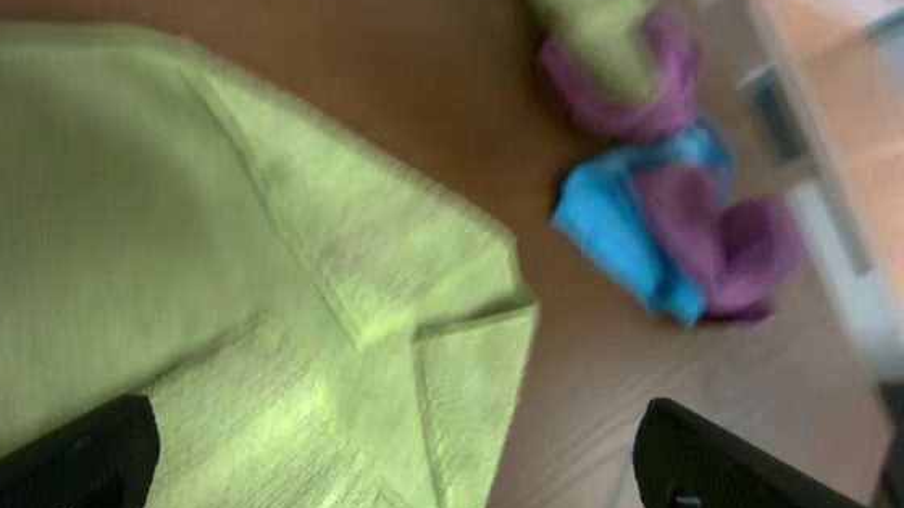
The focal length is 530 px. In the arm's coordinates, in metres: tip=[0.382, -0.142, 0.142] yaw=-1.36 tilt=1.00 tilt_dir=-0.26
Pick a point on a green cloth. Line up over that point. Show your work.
Green cloth: pixel (146, 236)
Going straight down, the gripper lands at: (169, 437)
Gap right in the image ≈ -0.022 m
Gap up in the image ≈ 0.082 m
Image right, in the arm's axes = (cos(yaw), sin(yaw)) = (cos(-1.36), sin(-1.36)) = (0.209, -0.978)
Image up, in the arm's axes = (-sin(yaw), cos(yaw)) = (0.978, 0.209)
Move = gap right * image right + gap up * image up = -0.022 * (0.209, -0.978) + 0.082 * (0.978, 0.209) = (0.076, 0.039) m
New position = tip + move = (0.382, -0.142) + (0.076, 0.039) = (0.458, -0.103) m
Length of the move = sqrt(0.076^2 + 0.039^2) = 0.085 m
Already lined up (within 0.02 m)? 0.085 >= 0.02, so no
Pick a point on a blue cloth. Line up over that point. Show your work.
Blue cloth: pixel (598, 215)
Going straight down, the gripper lands at: (169, 437)
Gap right in the image ≈ 0.307 m
Gap up in the image ≈ 0.179 m
Image right, in the arm's axes = (cos(yaw), sin(yaw)) = (cos(-1.36), sin(-1.36)) = (0.209, -0.978)
Image up, in the arm's axes = (-sin(yaw), cos(yaw)) = (0.978, 0.209)
Move = gap right * image right + gap up * image up = 0.307 * (0.209, -0.978) + 0.179 * (0.978, 0.209) = (0.239, -0.263) m
New position = tip + move = (0.382, -0.142) + (0.239, -0.263) = (0.621, -0.405) m
Length of the move = sqrt(0.239^2 + (-0.263)^2) = 0.355 m
Already lined up (within 0.02 m)? 0.355 >= 0.02, so no
